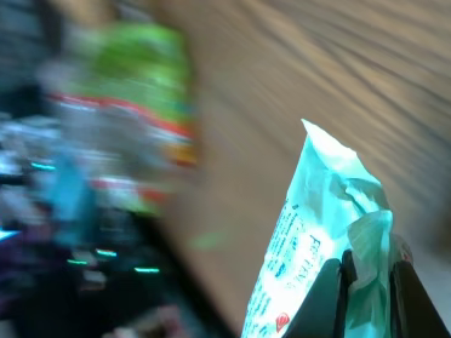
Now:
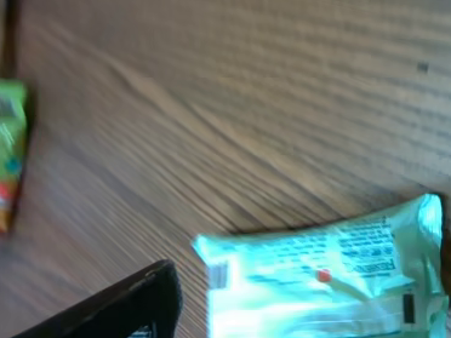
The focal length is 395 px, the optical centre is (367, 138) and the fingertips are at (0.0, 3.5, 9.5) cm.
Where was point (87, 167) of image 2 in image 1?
[238, 112]
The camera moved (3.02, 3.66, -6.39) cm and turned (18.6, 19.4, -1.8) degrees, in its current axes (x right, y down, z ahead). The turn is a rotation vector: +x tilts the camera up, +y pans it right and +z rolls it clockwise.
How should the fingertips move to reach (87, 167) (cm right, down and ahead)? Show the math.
Match in image 1: (238, 112)
Lens distortion: small
With the camera's turn undone = (238, 112) rotated by (-18.6, -19.4, 1.8) degrees = (54, 244)
Disparity in y = 244 - 167 = 77 px
Pixels from centre = 244 - 138 = 106 px
Depth = (focal length × move down - pixels from centre × move ahead) / disparity = (395 × 3.66 - 106 × (-6.39)) / 77 = (1445.7 - (-677.34)) / 77 = 2123.04 / 77 = 27.6 cm
Right of the camera ≈ -19.8 cm
Down from the camera ≈ 2.1 cm
From the fingertips = (right, down, depth) - fingertips = (-19.8, 2.1, 27.6) - (0.0, 3.5, 9.5) = (-19.8, -1.4, 18.1) cm
Between the fingers? no
